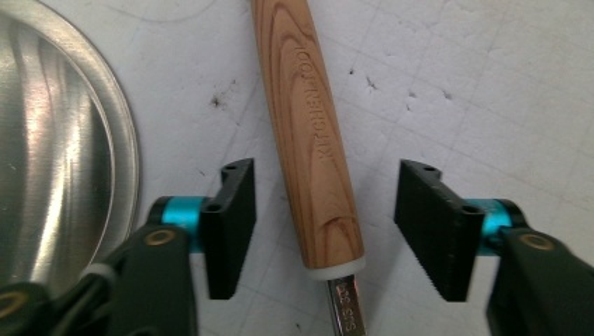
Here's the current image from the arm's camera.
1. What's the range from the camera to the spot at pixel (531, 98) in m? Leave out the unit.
0.118
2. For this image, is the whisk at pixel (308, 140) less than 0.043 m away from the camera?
no
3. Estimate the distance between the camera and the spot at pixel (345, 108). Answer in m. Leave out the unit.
0.116
